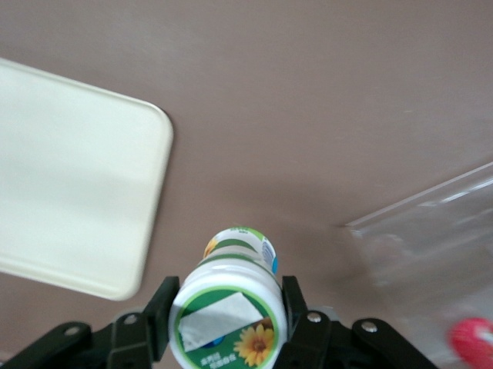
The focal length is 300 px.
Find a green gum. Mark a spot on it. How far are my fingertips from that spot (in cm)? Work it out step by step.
Where the fingertips would meet: at (231, 286), depth ≈ 15.5 cm
Green gum: at (228, 308), depth ≈ 12.5 cm
Forward = object depth - fingertip depth = 12.5 - 15.5 = -3.0 cm
Right of the fingertips ≈ 0.1 cm
Down from the fingertips ≈ -0.1 cm
Straight-line distance = √(forward² + right² + down²) = √((-3.0)² + 0.1² + (-0.1)²) = 3.0 cm
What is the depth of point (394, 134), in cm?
36.4
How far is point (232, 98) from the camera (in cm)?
35.8
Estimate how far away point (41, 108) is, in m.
0.361
